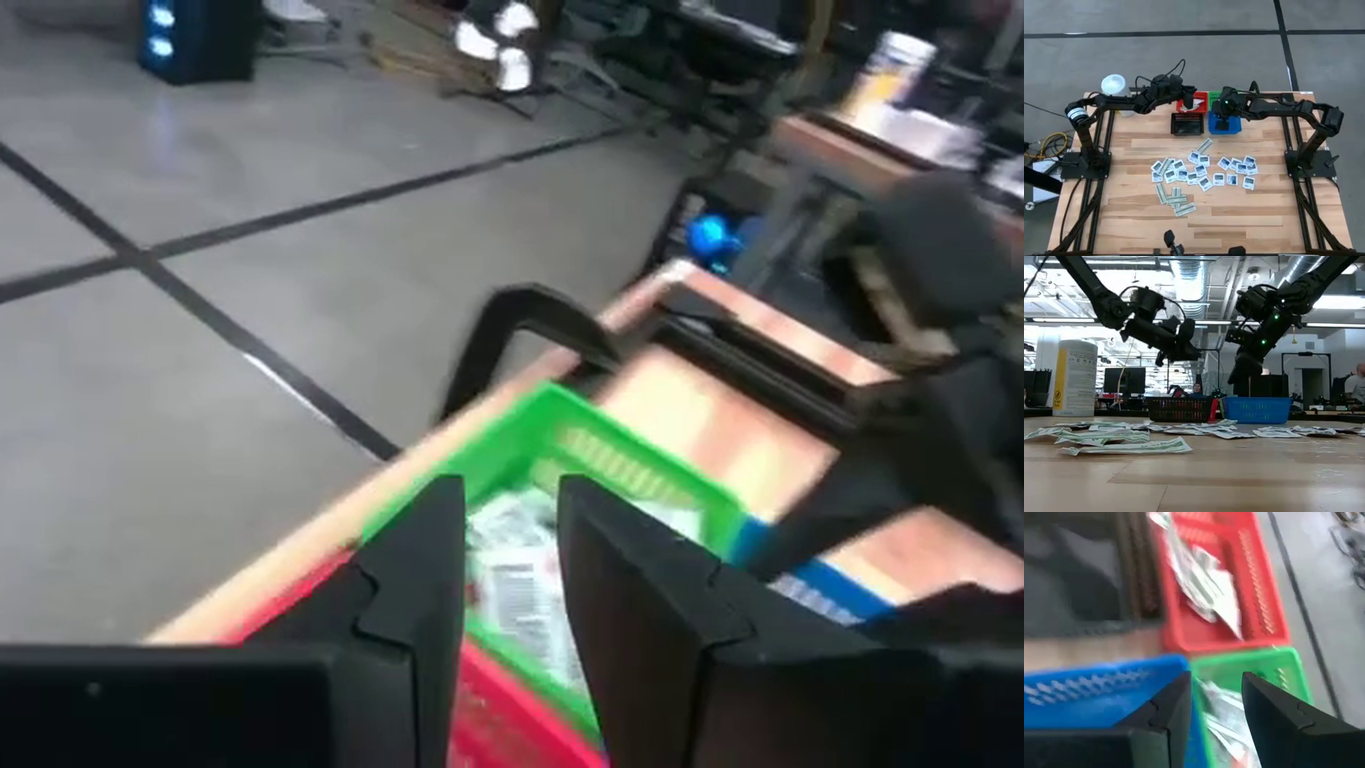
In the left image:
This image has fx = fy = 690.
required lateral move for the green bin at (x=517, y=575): right
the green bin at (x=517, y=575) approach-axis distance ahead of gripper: 6 inches
